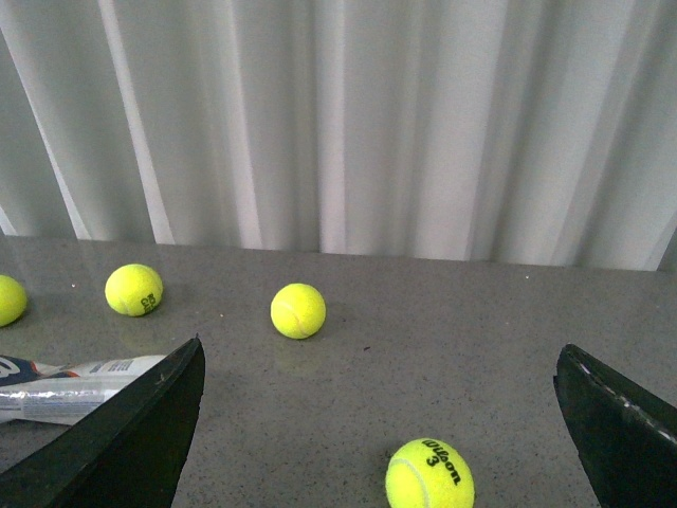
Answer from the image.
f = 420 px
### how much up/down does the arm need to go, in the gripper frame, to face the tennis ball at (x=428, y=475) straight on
down 22.4 cm

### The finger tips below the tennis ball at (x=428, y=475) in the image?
no

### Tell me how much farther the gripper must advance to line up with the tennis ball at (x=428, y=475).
~11.2 cm

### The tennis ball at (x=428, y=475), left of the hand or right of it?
right

